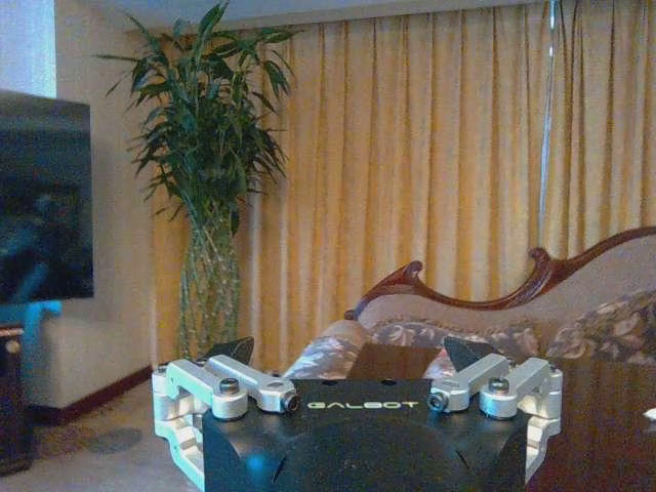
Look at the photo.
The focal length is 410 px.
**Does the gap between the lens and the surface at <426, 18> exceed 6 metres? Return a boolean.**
false

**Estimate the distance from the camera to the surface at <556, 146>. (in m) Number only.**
2.24

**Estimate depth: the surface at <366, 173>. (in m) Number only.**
2.47

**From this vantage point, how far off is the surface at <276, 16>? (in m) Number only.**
2.35

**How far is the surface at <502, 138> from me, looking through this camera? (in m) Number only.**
2.30

